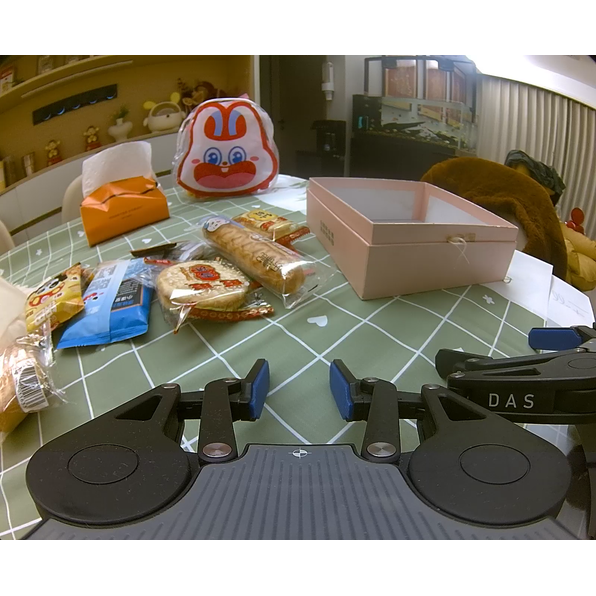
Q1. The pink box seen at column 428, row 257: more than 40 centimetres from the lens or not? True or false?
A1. false

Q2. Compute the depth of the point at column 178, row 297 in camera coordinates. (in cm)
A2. approx. 19.1 centimetres

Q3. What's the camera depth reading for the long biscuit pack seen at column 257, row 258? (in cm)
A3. approx. 23.5 centimetres

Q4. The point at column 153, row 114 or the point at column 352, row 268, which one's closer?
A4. the point at column 352, row 268

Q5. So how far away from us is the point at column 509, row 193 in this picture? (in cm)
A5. approx. 51.9 centimetres

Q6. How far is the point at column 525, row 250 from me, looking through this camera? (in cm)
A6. approx. 45.3 centimetres

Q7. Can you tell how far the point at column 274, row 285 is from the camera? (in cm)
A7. approx. 22.0 centimetres

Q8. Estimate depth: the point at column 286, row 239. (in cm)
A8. approx. 28.9 centimetres

